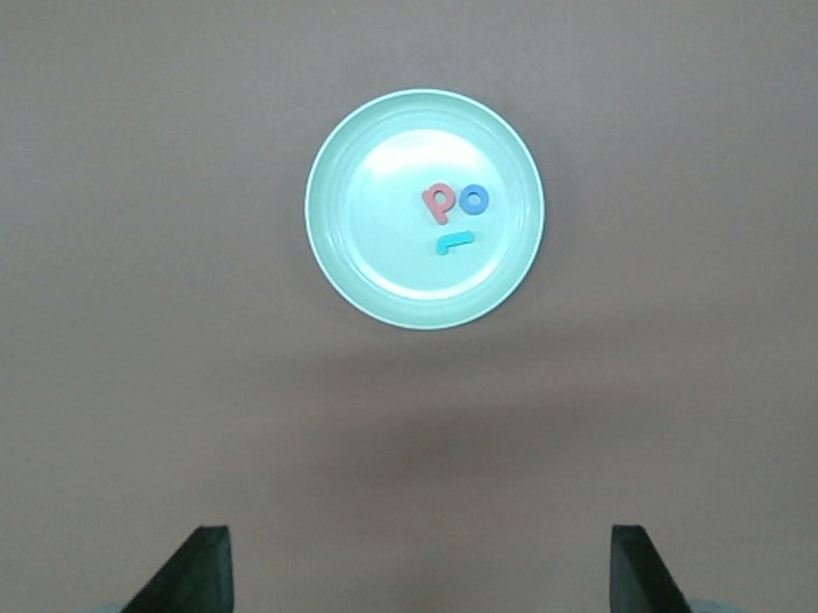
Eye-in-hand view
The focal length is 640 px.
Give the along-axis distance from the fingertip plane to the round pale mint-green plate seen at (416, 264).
397 mm
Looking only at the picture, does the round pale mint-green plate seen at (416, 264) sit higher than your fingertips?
yes
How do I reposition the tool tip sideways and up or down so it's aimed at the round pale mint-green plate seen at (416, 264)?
left by 31 mm, up by 56 mm
